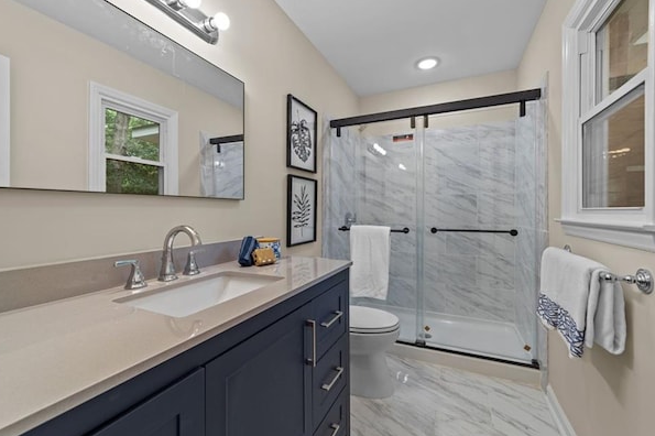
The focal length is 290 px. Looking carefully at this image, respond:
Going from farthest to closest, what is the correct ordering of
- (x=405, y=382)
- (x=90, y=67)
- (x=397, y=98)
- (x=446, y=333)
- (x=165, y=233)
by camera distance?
(x=397, y=98) → (x=446, y=333) → (x=405, y=382) → (x=165, y=233) → (x=90, y=67)

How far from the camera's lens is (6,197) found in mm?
757

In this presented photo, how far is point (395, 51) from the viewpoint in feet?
7.71

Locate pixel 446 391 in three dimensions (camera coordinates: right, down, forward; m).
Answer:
(0.75, 1.09, 1.85)

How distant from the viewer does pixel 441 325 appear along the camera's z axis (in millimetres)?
2566

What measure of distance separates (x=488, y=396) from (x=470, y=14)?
7.97ft

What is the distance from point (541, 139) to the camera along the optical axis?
1865 mm

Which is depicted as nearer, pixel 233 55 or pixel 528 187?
pixel 233 55

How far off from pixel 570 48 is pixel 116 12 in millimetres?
1934

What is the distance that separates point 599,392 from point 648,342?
471 millimetres

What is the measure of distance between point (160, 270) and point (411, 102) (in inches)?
111

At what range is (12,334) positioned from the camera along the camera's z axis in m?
0.61

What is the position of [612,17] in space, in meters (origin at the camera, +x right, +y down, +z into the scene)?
(1.15, -0.81, 1.18)

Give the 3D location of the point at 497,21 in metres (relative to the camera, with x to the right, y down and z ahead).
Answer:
(1.16, -1.34, 1.98)

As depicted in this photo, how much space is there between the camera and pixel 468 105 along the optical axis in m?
2.14

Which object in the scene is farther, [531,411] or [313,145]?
[313,145]

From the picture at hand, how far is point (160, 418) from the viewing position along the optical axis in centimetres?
53

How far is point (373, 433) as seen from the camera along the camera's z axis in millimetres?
1520

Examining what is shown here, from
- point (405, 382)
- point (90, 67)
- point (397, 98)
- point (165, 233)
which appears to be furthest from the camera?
point (397, 98)

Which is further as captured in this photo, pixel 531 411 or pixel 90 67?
pixel 531 411

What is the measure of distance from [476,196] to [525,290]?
815mm

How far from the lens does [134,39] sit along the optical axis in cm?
104

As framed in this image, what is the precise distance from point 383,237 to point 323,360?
4.41 feet
